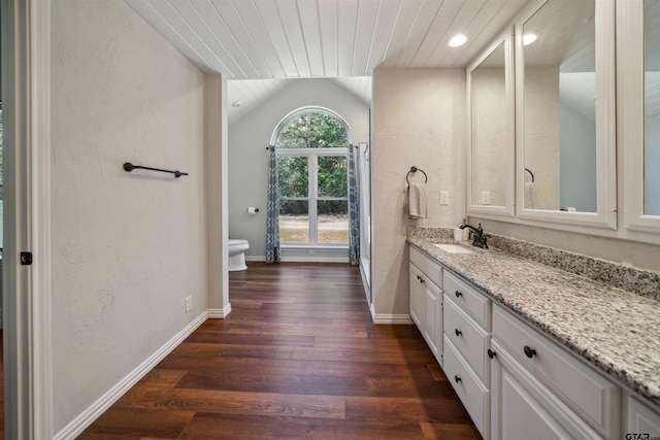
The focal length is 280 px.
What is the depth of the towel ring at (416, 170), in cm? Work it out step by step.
Endpoints: (405, 176), (427, 176)
True size ≈ 19.4 cm
Apparent size = 427 − 405 = 22 px
Depth = focal length × true size / apparent size = 280 × 19.4 / 22 = 246.9 cm
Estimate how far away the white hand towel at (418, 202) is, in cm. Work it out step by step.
Endpoints: (416, 183), (417, 218)
True size ≈ 30.5 cm
Apparent size = √((417 − 416)² + (218 − 183)²) = 35 px
Depth = focal length × true size / apparent size = 280 × 30.5 / 35 = 244.0 cm
